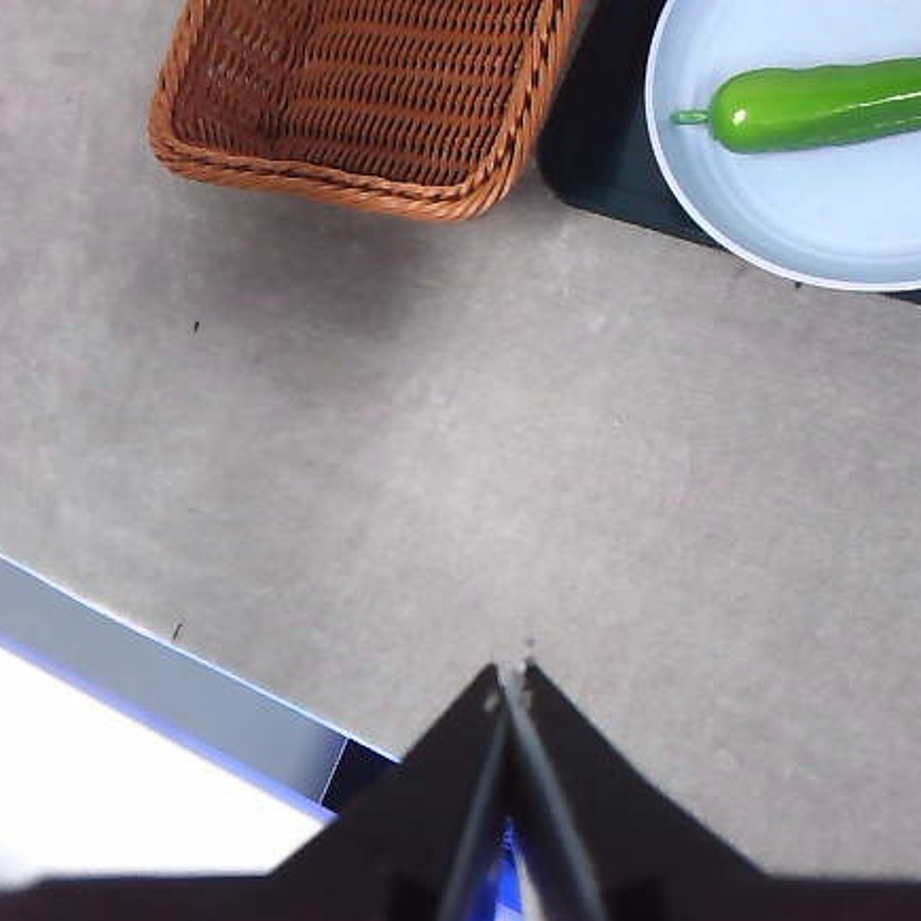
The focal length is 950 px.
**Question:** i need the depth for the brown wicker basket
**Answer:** 18.0 inches

